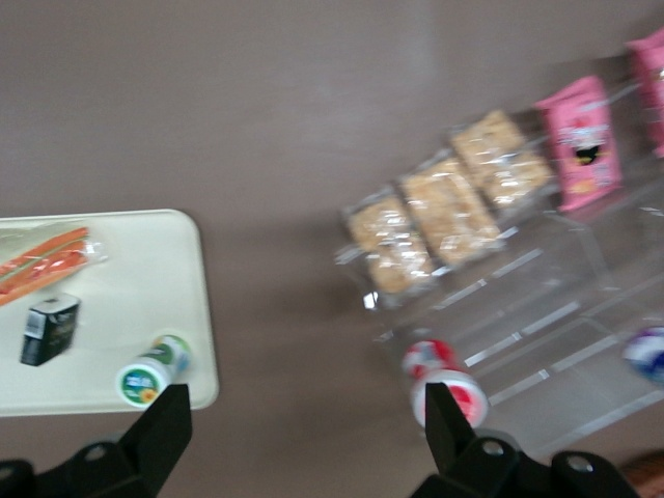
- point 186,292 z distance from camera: 50.2 cm
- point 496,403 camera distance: 48.1 cm
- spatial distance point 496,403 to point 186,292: 40.6 cm
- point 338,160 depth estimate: 46.5 cm
